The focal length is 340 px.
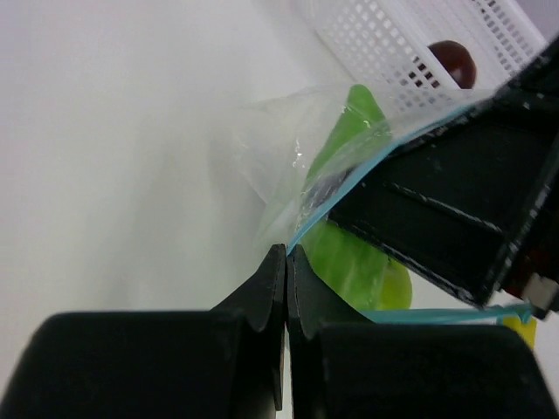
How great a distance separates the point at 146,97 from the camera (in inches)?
11.08

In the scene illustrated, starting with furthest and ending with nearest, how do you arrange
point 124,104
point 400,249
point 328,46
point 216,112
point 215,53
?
point 328,46
point 215,53
point 216,112
point 124,104
point 400,249

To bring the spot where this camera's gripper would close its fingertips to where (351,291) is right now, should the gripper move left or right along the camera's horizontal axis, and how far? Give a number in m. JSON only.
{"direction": "right", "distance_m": 0.030}

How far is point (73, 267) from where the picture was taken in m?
0.221

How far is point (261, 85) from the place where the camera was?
341 mm

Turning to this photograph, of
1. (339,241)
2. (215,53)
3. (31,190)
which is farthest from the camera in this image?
(215,53)

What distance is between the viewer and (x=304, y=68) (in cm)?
37.6

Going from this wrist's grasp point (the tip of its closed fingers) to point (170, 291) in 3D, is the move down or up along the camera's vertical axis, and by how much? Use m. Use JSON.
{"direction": "down", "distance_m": 0.039}

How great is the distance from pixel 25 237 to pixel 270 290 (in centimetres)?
20.1

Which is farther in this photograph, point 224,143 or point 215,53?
point 215,53

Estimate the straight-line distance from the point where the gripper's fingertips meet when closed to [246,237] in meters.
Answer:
0.137

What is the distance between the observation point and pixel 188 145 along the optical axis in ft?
0.935

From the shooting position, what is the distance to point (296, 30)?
0.391 m

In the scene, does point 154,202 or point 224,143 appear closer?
point 154,202

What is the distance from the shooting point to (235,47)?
34.2 centimetres

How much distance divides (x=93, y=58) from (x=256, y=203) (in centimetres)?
17.7

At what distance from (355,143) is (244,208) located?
0.489 feet

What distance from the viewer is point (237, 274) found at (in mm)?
269

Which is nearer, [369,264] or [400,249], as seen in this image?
[400,249]

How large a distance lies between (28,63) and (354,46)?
299mm

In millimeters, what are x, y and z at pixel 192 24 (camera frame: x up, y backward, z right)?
(180, -328, -89)

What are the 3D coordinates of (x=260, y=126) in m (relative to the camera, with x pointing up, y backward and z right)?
(0.080, -0.324, -0.022)

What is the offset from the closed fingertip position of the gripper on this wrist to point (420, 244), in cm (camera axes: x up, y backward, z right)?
(0.7, 2.9, 4.7)

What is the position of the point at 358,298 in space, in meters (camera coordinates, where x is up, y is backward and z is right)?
(-0.041, -0.156, 0.034)

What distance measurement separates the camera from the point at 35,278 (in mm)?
210

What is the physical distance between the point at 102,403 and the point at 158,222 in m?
0.239

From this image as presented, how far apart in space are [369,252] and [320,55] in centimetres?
31.2
